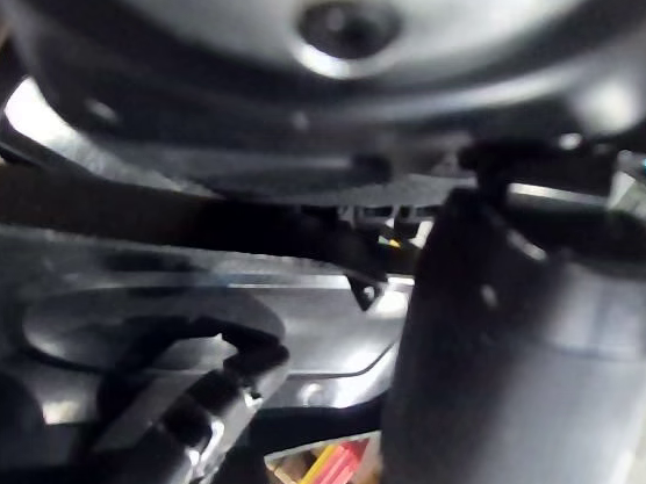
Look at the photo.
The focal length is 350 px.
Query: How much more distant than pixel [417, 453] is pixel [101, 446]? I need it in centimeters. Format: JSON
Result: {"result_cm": 8.2}
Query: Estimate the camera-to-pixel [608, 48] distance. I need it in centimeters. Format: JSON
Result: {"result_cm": 3.7}
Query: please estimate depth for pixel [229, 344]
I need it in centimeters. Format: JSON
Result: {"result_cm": 15.9}
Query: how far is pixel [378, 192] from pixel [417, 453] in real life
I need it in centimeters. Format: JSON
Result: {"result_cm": 5.1}
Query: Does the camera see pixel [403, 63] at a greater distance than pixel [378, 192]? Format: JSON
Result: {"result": false}
